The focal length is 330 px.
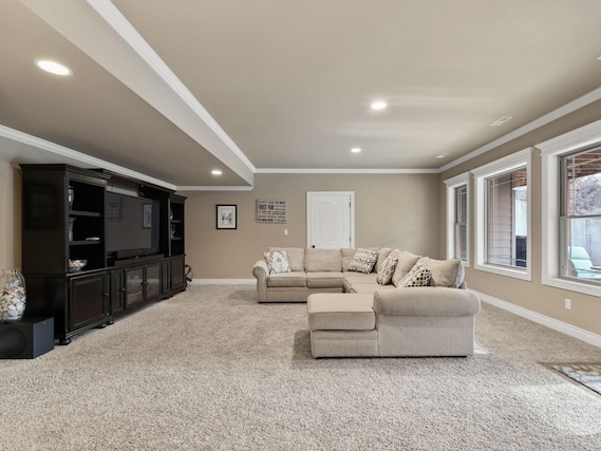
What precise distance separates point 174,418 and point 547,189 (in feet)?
14.3

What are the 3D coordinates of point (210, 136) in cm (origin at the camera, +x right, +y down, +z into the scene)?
(-109, -109, 408)

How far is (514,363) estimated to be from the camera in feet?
8.90

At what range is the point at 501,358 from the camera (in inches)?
111

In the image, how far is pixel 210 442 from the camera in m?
1.78

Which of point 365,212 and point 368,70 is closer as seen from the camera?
point 368,70

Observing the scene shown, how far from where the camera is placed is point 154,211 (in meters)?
5.70

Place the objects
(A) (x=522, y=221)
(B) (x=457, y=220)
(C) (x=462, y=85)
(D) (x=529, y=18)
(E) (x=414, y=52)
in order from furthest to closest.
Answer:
(B) (x=457, y=220), (A) (x=522, y=221), (C) (x=462, y=85), (E) (x=414, y=52), (D) (x=529, y=18)

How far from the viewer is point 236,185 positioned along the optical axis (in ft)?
22.8

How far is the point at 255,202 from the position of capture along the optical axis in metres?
7.07

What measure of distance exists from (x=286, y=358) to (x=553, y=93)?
3581 millimetres

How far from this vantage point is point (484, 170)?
508 cm

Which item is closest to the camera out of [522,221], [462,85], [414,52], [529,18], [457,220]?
[529,18]

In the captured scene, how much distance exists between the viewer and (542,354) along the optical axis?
2.92 meters

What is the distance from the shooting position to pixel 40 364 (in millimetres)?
2900

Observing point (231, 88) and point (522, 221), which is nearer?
point (231, 88)

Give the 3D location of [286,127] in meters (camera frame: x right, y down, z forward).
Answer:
(-0.17, -1.25, 4.21)

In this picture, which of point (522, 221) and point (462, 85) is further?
point (522, 221)

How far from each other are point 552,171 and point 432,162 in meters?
2.65

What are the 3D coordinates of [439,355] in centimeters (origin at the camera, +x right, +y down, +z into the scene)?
(123, 114, 285)

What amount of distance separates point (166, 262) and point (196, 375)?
3.43 meters

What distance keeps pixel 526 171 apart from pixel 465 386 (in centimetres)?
319

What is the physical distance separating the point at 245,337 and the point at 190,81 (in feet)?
8.34
